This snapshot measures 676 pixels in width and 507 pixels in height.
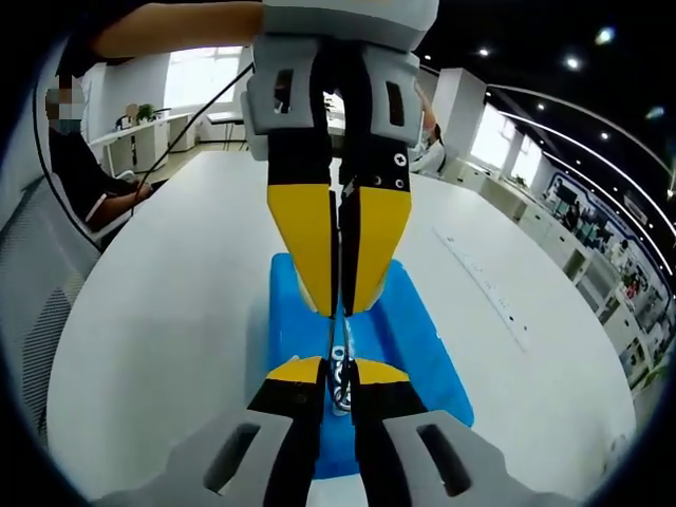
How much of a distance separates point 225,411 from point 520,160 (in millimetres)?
6576

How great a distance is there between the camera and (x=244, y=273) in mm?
228

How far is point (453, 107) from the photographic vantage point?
3.00 meters

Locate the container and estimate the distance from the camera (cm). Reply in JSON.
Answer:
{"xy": [423, 359], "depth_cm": 15.4}

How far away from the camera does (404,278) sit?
19.9 cm

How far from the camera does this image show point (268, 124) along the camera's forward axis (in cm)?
6.6

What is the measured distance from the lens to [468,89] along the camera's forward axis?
108.20 inches

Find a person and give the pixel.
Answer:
(74, 160)

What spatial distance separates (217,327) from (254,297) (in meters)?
0.05

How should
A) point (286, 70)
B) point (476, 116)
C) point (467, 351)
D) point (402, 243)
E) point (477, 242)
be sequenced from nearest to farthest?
point (286, 70), point (467, 351), point (402, 243), point (477, 242), point (476, 116)

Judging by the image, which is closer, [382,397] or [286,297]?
[382,397]

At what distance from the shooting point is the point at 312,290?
0.249 ft

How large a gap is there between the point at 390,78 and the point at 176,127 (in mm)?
4494

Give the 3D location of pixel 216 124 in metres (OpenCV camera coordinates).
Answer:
(-0.413, -0.445, 0.557)

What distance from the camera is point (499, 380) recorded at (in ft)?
0.56

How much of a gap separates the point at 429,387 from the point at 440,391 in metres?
0.01

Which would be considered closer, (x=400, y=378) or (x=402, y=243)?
(x=400, y=378)

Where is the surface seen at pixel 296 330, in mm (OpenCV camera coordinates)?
(-39, 63, 185)

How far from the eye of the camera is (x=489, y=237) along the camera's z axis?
19.32 inches
